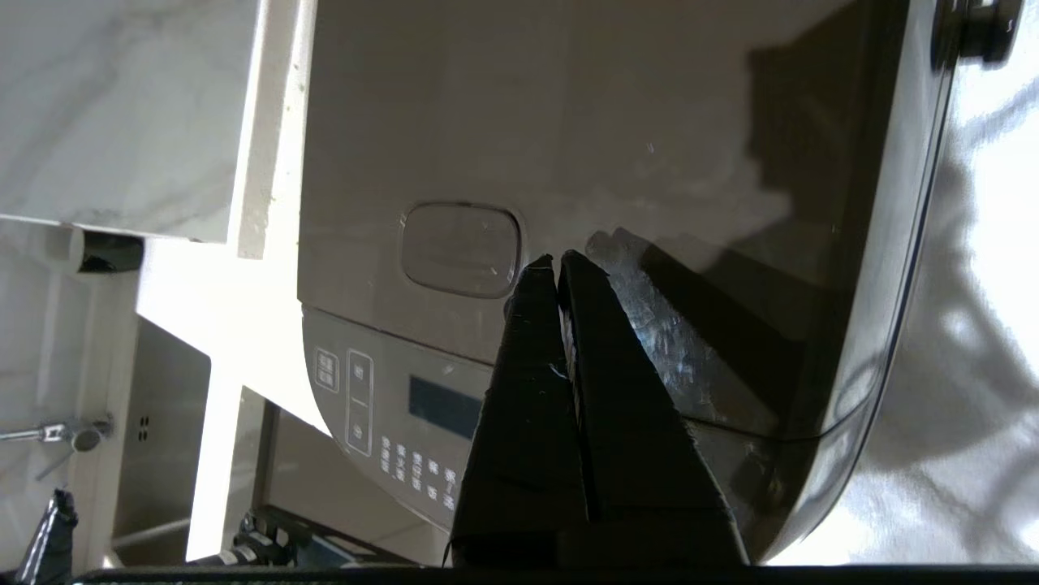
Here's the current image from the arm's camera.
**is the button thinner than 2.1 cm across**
no

